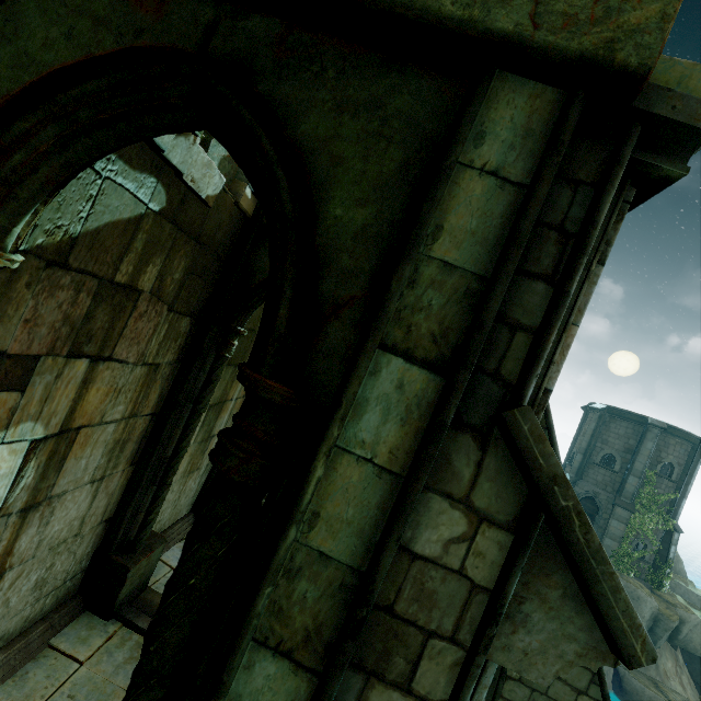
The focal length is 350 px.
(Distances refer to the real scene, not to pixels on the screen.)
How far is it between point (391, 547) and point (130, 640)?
21.6 feet

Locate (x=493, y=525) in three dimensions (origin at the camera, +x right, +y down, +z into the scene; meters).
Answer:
(0.65, 0.80, 1.60)

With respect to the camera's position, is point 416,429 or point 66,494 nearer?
point 416,429

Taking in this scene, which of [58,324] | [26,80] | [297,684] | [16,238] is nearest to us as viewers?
[297,684]

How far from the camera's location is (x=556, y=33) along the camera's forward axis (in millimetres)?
1552

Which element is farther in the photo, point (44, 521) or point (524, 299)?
point (44, 521)

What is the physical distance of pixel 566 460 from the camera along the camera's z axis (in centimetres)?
2764

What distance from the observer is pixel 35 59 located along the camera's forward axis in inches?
76.6

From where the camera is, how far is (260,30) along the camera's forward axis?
1851 millimetres

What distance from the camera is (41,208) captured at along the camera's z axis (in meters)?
2.28

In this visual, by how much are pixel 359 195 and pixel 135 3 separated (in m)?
1.67

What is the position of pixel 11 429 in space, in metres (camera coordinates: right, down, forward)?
(-3.34, 0.78, 3.46)

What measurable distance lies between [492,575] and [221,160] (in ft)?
18.3

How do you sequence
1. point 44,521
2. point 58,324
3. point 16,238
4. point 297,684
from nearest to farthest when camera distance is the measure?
point 297,684 → point 16,238 → point 58,324 → point 44,521

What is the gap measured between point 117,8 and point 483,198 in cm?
225

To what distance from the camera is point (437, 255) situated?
1.64 metres

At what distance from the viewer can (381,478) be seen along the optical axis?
160cm

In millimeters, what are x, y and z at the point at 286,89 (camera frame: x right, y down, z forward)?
(-332, -1355, 1817)

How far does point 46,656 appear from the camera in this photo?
15.9ft

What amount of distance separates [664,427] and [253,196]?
2775cm

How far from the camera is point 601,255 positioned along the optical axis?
1.82 m

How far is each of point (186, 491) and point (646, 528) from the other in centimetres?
2723

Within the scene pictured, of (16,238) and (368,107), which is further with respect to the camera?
(16,238)
